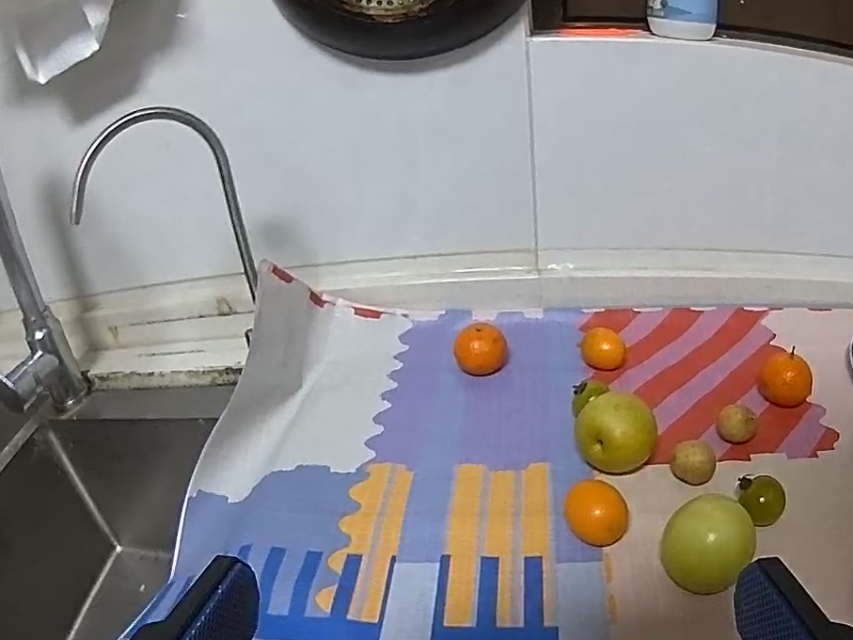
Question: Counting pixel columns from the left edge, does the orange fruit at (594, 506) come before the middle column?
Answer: No.

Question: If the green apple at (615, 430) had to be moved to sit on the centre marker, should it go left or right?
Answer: Left.

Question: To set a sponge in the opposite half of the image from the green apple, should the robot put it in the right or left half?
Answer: Left.

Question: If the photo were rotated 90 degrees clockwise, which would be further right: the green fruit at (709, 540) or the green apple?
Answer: The green apple.

